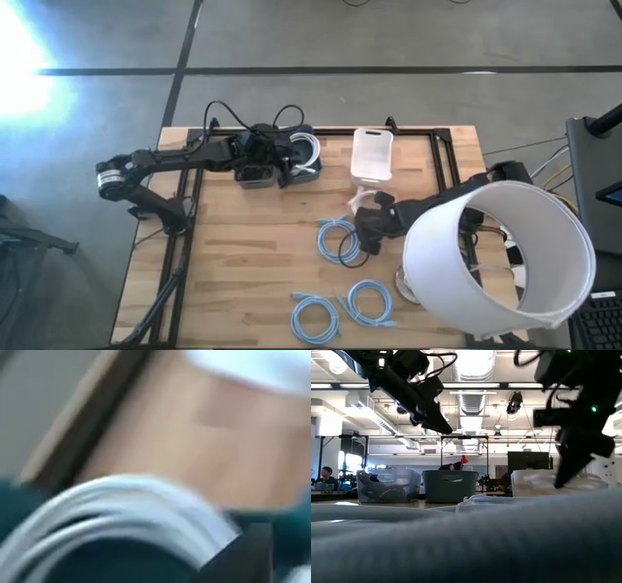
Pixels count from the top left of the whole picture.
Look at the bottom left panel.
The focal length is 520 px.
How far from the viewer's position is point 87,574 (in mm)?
318

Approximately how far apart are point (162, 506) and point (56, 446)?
0.145 m

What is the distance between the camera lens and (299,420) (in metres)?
0.343

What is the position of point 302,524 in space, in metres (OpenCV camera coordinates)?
(0.083, 0.033, 0.282)

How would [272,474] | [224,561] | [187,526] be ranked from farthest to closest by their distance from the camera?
[272,474] → [187,526] → [224,561]

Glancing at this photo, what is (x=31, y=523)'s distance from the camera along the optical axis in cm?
27.2

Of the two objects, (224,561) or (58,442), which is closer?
(224,561)

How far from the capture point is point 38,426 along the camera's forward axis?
1.713 metres

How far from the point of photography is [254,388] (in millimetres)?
369

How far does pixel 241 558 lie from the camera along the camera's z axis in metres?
0.087

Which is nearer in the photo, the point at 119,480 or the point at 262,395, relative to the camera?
the point at 119,480

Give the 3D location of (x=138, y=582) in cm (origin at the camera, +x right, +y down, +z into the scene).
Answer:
(-0.8, 6.8, 31.3)

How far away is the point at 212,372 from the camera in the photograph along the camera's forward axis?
0.389m

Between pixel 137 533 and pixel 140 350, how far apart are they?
18.0cm

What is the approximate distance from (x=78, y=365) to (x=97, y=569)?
156.3 cm

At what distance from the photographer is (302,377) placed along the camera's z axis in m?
0.324

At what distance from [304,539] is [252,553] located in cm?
20.5
